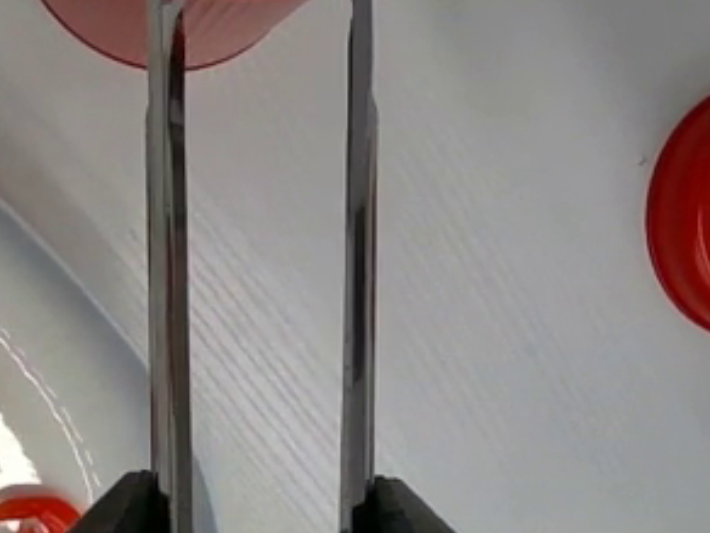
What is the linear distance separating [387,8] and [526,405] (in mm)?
169

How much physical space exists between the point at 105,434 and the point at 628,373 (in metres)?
0.222

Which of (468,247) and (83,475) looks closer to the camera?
(83,475)

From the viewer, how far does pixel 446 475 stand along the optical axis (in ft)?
1.284

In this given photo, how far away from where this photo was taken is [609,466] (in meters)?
0.415

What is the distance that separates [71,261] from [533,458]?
20.7 centimetres

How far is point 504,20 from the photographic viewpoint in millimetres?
386

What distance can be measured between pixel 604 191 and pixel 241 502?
195 millimetres

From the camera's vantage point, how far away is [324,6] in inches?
14.34

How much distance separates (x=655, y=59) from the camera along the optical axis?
40.7 cm

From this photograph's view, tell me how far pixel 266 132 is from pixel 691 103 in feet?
0.595

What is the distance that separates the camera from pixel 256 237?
1.185ft

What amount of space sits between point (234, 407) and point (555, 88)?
0.180m

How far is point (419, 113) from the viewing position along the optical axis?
37.8 cm

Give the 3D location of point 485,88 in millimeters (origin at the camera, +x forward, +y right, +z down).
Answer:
(385, 50, -68)

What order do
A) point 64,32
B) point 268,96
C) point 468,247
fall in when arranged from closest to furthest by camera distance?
1. point 64,32
2. point 268,96
3. point 468,247

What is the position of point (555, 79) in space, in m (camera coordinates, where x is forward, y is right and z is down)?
(0.394, 0.079, -0.073)

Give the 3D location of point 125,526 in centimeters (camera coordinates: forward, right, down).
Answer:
(11.1, -2.8, 3.2)

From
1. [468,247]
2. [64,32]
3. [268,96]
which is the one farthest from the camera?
[468,247]

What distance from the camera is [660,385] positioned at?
1.375 feet

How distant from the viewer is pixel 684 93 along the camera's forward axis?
0.412 m

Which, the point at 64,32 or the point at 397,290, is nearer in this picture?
the point at 64,32

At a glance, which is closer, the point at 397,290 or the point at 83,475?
the point at 83,475
